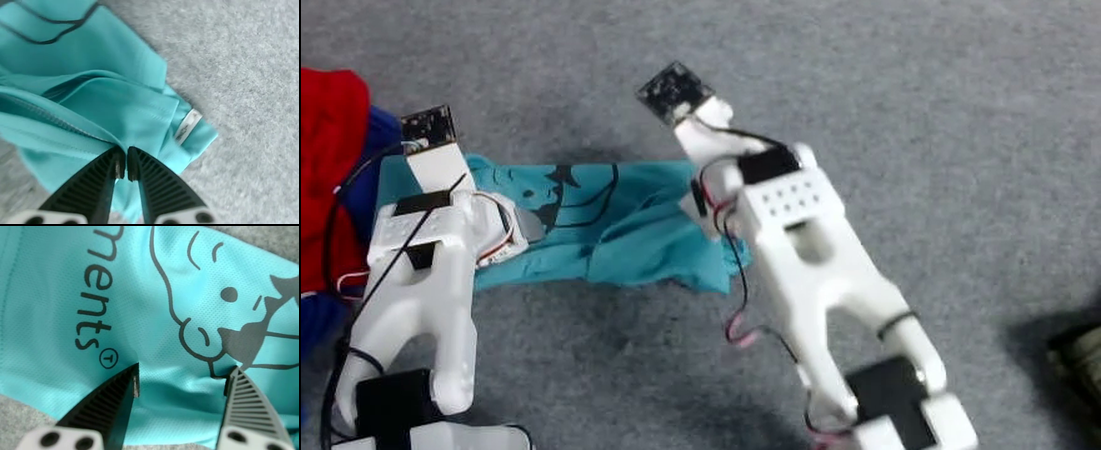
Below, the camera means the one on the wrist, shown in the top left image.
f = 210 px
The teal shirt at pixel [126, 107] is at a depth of 156 millimeters.
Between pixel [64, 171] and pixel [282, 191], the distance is 201 millimeters.
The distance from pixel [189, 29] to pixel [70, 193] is 160 millimeters.
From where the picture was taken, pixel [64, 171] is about 142 millimeters away.
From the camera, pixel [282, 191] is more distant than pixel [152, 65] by 45 millimeters.
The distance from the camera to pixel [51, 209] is 76 millimeters.
